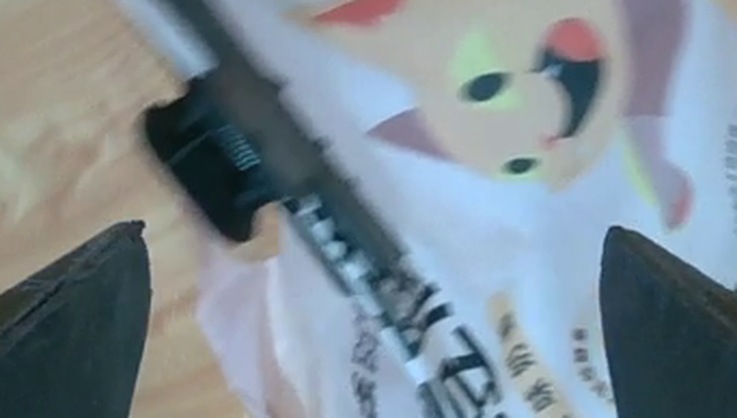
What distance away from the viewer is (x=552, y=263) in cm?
26.5

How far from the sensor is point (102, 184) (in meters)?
0.41

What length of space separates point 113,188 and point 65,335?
1.044 feet

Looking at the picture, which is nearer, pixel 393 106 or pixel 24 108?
pixel 393 106

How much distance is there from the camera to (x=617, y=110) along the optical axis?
0.26m

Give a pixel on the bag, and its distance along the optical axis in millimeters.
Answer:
(529,160), 259 millimeters

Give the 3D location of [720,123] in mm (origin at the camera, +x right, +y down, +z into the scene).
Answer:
(103, -25, 270)

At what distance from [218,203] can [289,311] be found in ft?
0.33

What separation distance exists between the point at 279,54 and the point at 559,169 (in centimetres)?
8.5

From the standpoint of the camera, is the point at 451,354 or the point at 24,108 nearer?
the point at 451,354

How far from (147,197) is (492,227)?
20.5 centimetres

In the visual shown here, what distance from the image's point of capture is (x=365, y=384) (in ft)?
0.95

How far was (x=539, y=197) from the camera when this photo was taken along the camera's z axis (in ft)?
0.86

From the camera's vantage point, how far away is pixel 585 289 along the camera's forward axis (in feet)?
0.89

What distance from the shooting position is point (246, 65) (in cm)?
22.2

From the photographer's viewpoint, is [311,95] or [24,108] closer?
[311,95]

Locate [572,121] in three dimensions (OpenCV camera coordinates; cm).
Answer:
(5.7, -2.5, 25.8)

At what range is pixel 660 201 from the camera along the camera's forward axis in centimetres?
26.6
